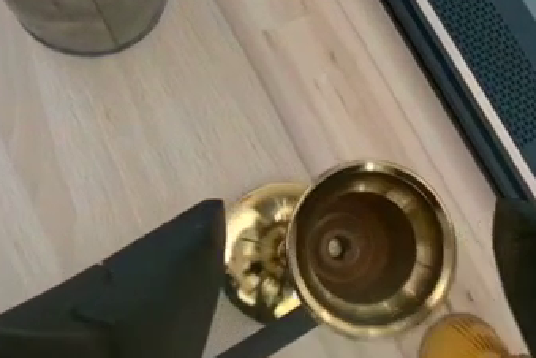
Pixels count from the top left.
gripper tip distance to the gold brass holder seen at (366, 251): 0.9 centimeters.
